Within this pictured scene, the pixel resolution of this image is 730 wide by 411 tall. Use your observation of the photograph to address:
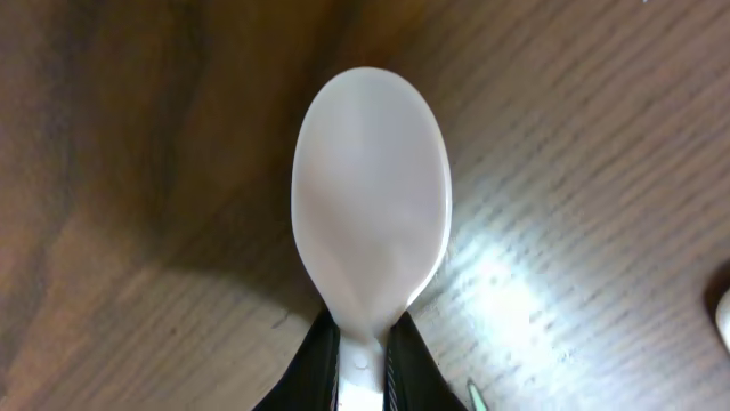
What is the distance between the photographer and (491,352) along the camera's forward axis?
0.098 m

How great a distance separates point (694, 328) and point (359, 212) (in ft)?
0.303

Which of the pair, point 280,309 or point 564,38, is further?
point 280,309

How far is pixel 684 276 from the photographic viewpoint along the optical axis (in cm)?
8.8

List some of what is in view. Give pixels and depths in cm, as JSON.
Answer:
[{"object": "pale spoon", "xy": [371, 194], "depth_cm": 7.6}]

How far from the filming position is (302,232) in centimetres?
8.0

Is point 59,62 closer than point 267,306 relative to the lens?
Yes

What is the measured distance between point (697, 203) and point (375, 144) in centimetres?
7.3

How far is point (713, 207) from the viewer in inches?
3.19

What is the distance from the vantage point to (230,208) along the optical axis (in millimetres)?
84

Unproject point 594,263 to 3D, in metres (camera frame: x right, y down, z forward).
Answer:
(0.055, 0.014, 0.087)

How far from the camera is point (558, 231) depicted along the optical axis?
8.4 cm

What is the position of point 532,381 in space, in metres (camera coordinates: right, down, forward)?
(0.048, 0.050, 0.102)

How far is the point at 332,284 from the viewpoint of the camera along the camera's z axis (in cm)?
8.2

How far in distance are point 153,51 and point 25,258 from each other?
0.207 ft

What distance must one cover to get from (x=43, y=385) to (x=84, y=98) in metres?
0.089

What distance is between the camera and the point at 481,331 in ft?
0.314

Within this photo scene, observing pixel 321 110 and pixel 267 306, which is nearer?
pixel 321 110
